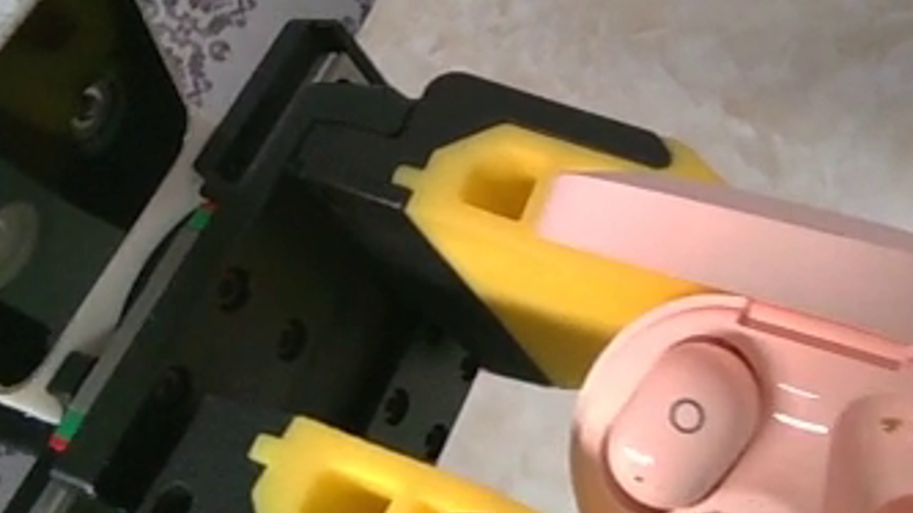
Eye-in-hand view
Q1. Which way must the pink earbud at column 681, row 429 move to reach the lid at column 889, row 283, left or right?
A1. right

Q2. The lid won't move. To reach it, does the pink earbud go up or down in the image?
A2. up

